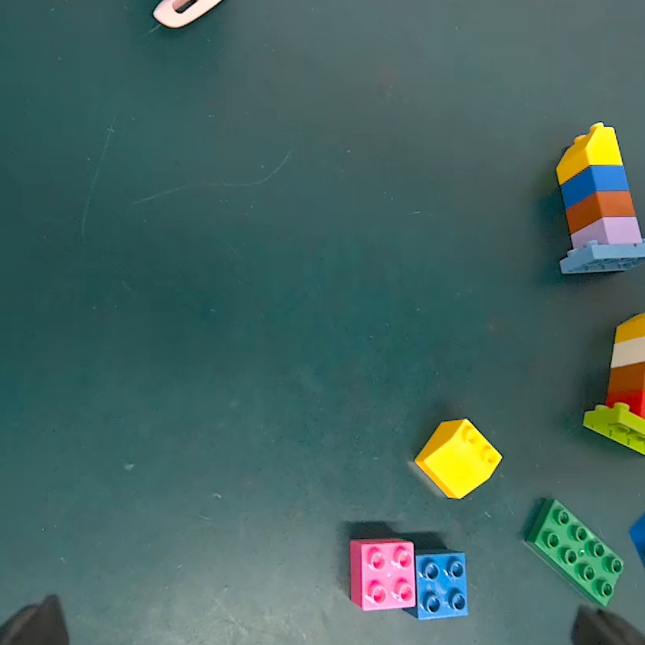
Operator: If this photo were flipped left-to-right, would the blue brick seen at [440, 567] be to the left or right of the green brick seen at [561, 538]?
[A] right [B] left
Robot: [A] right
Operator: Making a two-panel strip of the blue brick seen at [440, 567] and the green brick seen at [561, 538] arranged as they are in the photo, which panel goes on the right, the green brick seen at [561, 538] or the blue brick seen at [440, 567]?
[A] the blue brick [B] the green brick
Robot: [B] the green brick
